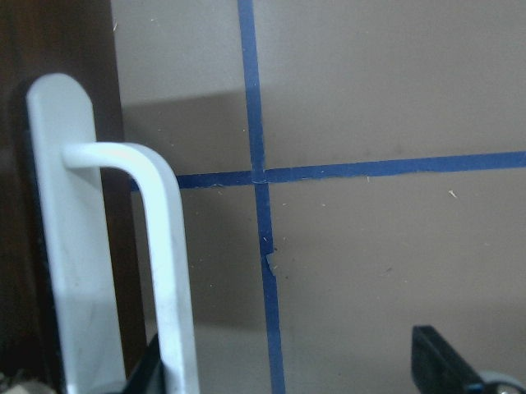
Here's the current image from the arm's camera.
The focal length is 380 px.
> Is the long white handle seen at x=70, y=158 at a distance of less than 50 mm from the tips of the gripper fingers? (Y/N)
N.
